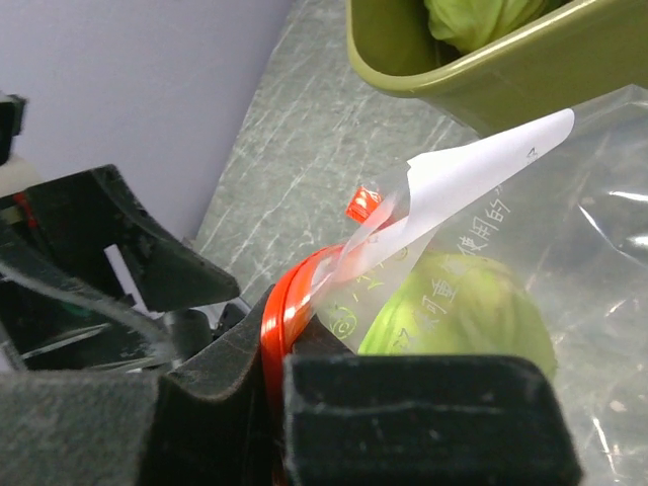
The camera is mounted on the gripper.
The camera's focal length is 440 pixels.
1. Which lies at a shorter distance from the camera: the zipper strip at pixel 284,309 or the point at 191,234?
The closer one is the zipper strip at pixel 284,309.
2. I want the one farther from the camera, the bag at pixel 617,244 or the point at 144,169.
That's the point at 144,169.
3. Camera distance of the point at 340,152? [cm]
Estimated at 52 centimeters.
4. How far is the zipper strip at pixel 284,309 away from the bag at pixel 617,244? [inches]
12 inches
